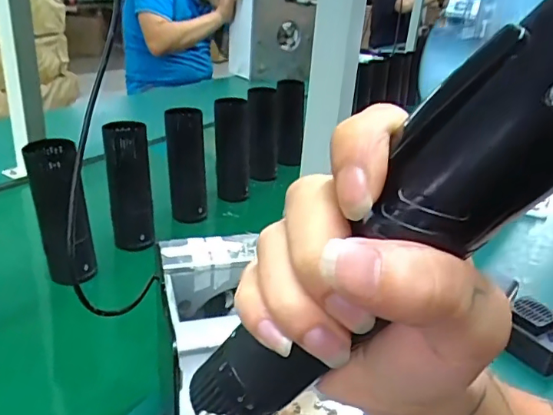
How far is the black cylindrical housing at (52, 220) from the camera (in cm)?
58.3
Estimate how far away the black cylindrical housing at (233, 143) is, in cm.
83.3
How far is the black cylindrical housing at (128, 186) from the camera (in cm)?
66.1
